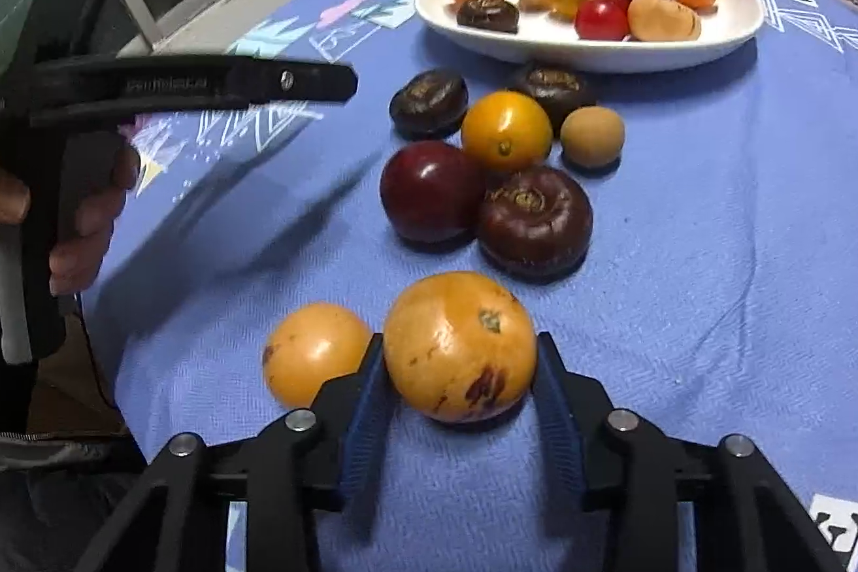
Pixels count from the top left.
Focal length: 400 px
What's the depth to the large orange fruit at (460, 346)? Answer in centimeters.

9.6 centimeters or so.

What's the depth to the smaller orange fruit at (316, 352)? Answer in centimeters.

11.3 centimeters or so.

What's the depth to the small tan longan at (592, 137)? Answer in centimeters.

15.4 centimeters or so.

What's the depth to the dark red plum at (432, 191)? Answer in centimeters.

14.0 centimeters or so.

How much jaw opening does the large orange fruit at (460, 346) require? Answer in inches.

roughly 1.6 inches

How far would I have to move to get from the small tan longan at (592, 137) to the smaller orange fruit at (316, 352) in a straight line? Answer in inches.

approx 5.1 inches

